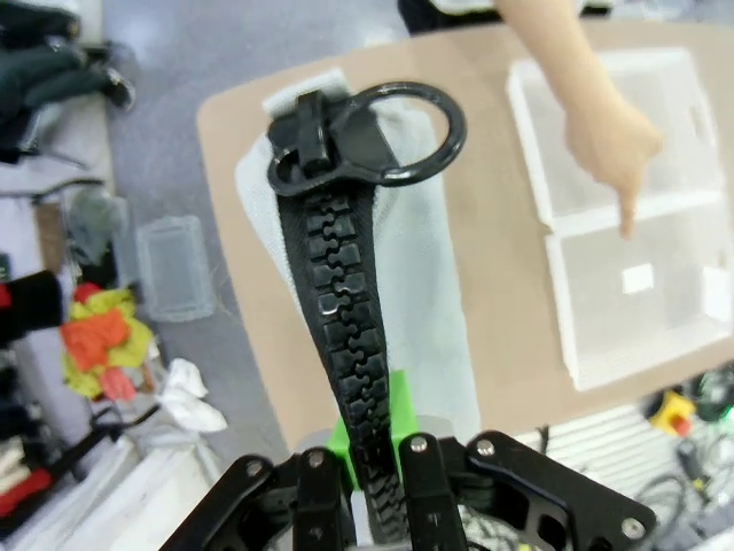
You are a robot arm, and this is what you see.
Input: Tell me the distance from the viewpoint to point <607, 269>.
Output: ~52.3 centimeters
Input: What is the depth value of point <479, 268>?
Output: ~54.3 centimeters
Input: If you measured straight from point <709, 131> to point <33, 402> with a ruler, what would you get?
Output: ~285.1 centimeters
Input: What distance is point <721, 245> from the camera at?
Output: ~44.1 centimeters
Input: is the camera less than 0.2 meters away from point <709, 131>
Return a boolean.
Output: false
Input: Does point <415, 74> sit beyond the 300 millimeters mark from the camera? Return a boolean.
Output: true
